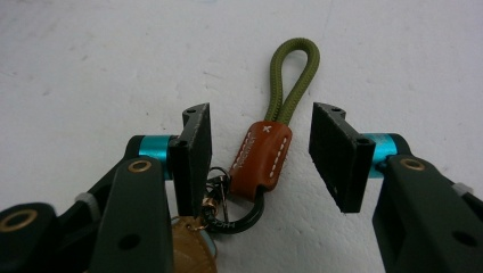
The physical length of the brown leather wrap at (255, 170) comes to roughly 38 mm.
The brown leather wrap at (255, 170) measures 22 mm across.
